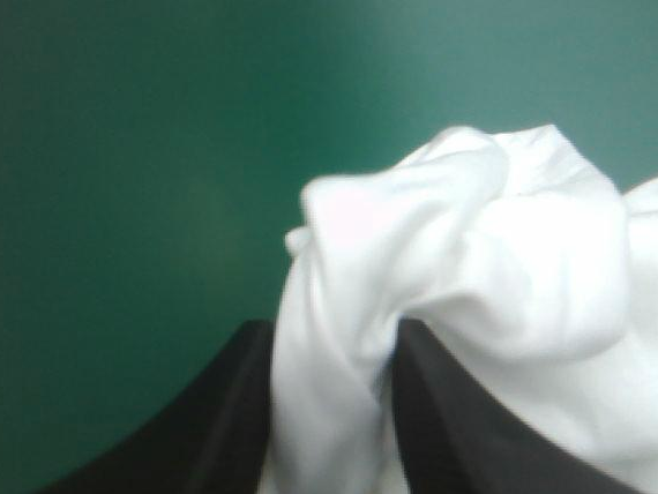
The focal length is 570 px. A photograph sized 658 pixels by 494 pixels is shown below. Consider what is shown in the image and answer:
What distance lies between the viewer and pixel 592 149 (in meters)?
0.190

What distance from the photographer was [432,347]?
0.337 feet

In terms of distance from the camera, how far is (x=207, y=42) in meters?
0.258

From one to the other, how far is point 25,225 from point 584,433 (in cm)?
23.7

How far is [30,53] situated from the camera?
0.293 m

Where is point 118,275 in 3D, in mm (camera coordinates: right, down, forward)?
(-86, 11, 237)

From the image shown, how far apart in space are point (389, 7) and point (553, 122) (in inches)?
3.33

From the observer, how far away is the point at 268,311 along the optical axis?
211mm

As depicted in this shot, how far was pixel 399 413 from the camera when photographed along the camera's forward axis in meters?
0.112

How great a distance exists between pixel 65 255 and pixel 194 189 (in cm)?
6.5

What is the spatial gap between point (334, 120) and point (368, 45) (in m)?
0.035

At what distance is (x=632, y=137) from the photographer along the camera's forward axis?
0.187m

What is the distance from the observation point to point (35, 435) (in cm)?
22.8

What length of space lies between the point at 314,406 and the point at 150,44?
21.9cm

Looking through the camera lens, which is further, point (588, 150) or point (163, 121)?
point (163, 121)

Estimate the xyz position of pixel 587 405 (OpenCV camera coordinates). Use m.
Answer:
(0.061, 0.038, 0.140)

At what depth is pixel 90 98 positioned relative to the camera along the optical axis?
0.270 meters

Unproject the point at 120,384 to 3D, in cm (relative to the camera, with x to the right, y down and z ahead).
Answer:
(-7.9, 5.2, 22.2)

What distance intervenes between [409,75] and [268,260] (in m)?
0.090
